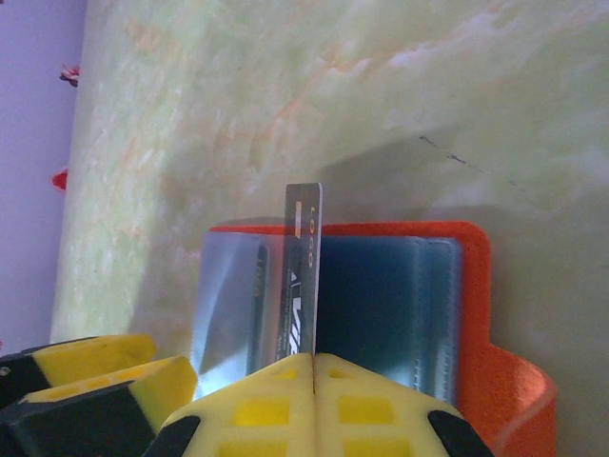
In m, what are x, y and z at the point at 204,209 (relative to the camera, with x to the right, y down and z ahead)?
(-0.059, -0.011, 0.214)

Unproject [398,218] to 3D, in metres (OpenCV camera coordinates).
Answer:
(0.029, -0.003, 0.120)

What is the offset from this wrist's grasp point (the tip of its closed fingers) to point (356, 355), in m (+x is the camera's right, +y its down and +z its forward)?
(0.012, -0.001, 0.010)

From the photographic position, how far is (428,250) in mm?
94

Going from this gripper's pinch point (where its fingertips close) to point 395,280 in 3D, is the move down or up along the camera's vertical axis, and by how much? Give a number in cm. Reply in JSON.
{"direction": "up", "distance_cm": 2.3}

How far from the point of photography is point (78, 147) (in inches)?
18.94

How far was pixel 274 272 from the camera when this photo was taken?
129 millimetres

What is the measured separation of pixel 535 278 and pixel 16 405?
0.172 m

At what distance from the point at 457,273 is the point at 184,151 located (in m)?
0.203

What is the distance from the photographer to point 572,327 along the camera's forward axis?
83mm

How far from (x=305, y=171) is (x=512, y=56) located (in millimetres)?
82

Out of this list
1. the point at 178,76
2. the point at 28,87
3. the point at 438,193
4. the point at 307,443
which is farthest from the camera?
the point at 28,87

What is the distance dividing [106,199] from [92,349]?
18.8 cm

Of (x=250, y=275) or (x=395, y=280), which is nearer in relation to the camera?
(x=395, y=280)

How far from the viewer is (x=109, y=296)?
0.323m

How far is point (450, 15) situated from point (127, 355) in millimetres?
242

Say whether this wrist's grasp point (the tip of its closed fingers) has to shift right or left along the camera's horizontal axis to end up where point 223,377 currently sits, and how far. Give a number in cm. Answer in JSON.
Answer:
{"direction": "left", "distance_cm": 3.6}

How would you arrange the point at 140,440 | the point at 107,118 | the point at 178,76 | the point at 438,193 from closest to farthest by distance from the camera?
the point at 438,193
the point at 140,440
the point at 178,76
the point at 107,118

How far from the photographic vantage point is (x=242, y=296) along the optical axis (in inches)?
5.55

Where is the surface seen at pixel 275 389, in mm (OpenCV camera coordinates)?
(-6, 32, 73)

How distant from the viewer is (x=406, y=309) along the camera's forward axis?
0.313 feet

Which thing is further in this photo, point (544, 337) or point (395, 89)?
point (395, 89)

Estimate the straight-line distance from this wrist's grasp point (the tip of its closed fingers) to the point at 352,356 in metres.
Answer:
0.016

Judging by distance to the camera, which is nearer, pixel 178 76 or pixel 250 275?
pixel 250 275

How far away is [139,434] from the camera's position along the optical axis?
13.7 centimetres

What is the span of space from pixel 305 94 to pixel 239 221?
0.227 feet

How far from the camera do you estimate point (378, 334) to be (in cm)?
10.0
